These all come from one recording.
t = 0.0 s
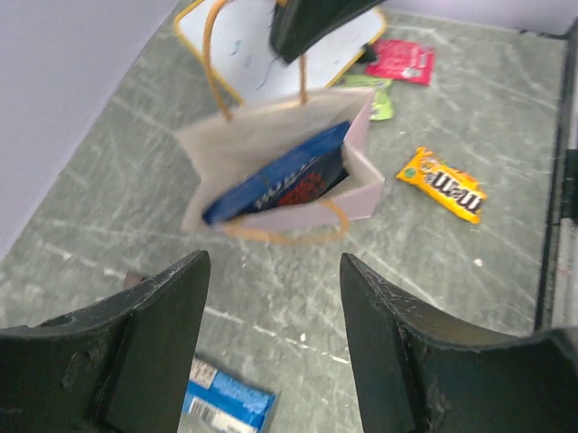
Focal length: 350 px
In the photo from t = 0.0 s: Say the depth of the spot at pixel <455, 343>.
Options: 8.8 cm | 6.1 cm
6.1 cm
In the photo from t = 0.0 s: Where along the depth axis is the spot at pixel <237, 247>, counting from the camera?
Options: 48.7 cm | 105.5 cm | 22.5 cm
48.7 cm
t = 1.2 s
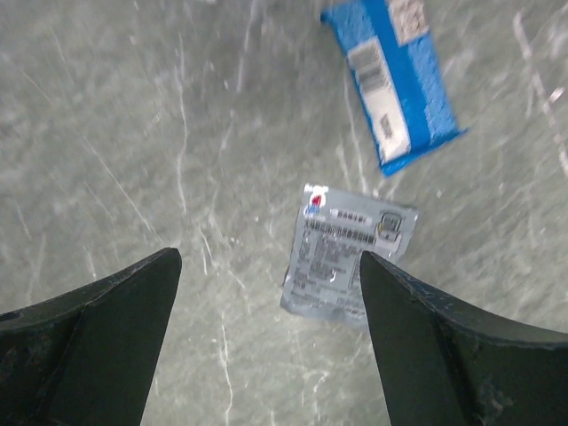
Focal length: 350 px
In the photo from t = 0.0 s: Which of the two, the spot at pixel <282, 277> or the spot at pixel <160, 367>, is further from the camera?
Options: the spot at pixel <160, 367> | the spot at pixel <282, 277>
the spot at pixel <282, 277>
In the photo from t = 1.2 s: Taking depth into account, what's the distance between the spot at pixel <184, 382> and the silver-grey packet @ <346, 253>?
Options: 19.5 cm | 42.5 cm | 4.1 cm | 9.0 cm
19.5 cm
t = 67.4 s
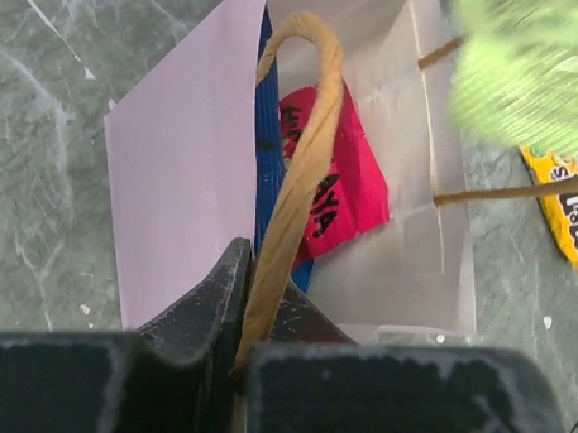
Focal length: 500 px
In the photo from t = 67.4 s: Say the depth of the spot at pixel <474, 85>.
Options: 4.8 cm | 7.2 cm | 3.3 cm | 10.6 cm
7.2 cm
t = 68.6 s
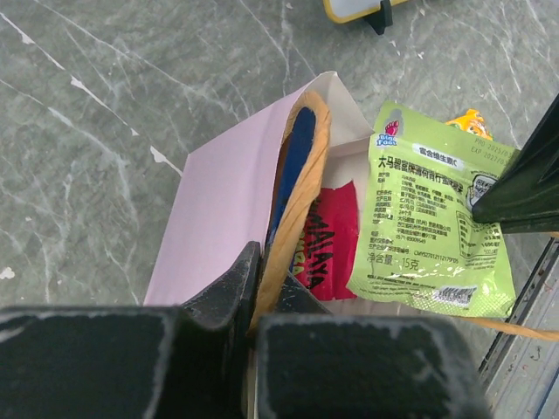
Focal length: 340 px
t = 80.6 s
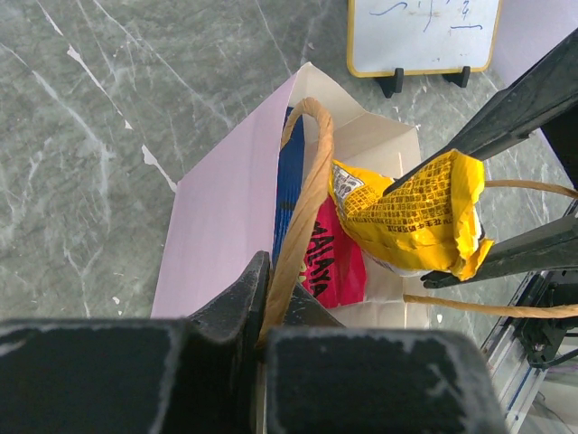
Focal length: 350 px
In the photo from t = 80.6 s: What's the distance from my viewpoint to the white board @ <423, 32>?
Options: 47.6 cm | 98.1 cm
47.6 cm
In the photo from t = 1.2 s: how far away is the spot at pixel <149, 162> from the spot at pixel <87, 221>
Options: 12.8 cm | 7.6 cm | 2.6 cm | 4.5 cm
7.6 cm
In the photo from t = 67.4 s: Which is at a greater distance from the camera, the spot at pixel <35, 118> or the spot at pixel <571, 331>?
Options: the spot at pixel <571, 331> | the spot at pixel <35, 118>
the spot at pixel <571, 331>
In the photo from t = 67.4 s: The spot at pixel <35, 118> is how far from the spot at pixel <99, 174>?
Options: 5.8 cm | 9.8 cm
5.8 cm
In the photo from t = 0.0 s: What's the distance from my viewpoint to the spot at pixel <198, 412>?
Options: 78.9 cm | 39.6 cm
39.6 cm
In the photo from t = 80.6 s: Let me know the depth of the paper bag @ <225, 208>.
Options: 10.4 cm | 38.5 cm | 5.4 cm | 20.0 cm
20.0 cm
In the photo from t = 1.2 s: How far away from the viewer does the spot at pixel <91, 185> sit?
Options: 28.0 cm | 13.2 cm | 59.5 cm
28.0 cm
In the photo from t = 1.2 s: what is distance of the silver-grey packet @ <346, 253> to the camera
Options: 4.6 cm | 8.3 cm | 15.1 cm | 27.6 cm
27.6 cm
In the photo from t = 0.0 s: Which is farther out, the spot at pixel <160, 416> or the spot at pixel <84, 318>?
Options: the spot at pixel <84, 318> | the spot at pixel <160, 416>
the spot at pixel <160, 416>
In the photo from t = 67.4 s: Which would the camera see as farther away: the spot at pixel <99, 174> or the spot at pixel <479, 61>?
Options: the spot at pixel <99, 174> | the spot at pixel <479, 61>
the spot at pixel <99, 174>
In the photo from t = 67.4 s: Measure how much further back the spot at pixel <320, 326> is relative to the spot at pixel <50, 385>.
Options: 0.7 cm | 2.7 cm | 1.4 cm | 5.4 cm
5.4 cm
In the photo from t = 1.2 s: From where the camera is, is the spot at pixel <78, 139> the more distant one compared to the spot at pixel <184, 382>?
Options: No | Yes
No
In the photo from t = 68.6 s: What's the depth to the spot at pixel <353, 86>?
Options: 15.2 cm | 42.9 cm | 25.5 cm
42.9 cm
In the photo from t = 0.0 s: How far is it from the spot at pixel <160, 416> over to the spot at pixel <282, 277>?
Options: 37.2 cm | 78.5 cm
37.2 cm
